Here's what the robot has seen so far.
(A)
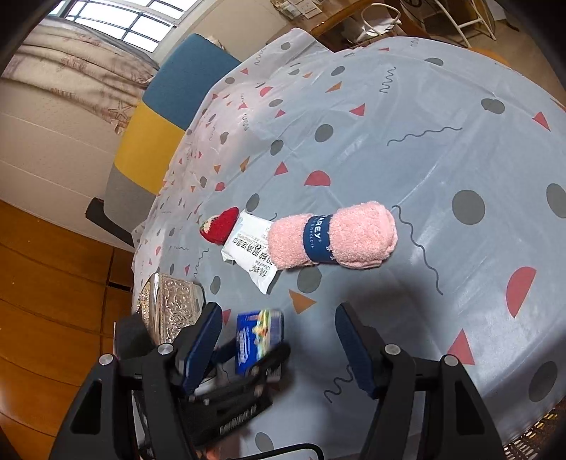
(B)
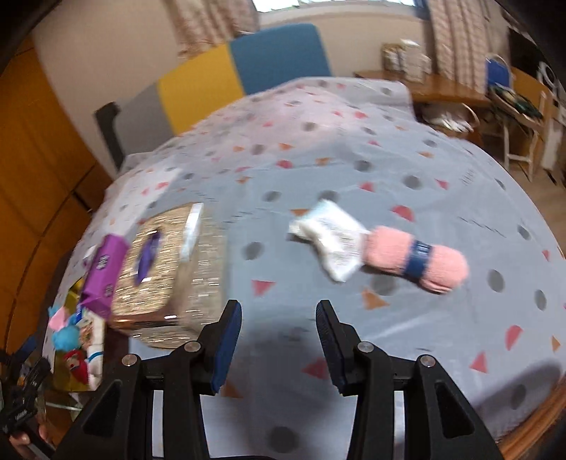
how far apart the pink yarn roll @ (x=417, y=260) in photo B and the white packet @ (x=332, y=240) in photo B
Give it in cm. ~10.5 cm
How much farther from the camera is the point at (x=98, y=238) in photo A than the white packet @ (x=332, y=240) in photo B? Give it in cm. 111.0 cm
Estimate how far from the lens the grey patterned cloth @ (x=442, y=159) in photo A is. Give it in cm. ~14.7 cm
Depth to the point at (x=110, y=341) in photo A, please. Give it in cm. ~103.3 cm
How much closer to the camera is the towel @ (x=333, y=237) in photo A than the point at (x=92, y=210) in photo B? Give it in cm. 91.8 cm
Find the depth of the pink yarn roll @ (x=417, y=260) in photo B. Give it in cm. ~20.0 cm
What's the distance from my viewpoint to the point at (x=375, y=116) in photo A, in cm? ~21.4 cm
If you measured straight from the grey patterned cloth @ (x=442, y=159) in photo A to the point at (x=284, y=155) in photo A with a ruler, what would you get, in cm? ~23.4 cm
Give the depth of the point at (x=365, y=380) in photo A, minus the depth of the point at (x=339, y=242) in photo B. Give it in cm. -19.1 cm
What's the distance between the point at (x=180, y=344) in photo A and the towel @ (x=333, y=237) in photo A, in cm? ~13.6 cm
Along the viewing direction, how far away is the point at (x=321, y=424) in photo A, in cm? ~15.0 cm
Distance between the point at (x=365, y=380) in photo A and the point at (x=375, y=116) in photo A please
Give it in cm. ~27.3 cm
